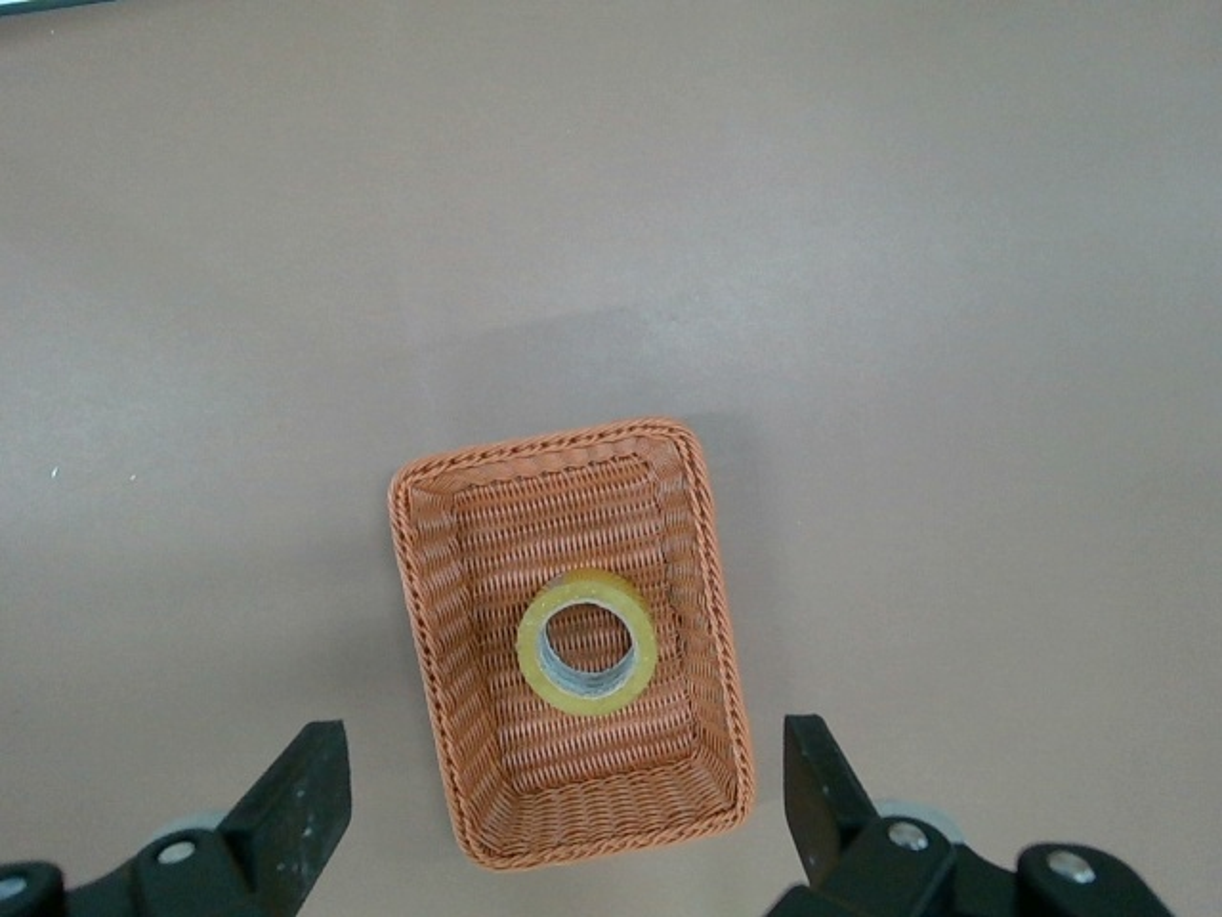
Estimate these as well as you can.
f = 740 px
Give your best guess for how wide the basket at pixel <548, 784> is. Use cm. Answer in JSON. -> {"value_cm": 23.8}
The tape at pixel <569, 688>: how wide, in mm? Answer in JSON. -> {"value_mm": 109}
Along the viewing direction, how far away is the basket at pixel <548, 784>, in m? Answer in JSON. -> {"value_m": 0.634}
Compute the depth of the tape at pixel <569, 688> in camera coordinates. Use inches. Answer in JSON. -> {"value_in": 23.5}
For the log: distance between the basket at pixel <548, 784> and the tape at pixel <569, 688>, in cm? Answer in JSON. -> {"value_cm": 10.4}
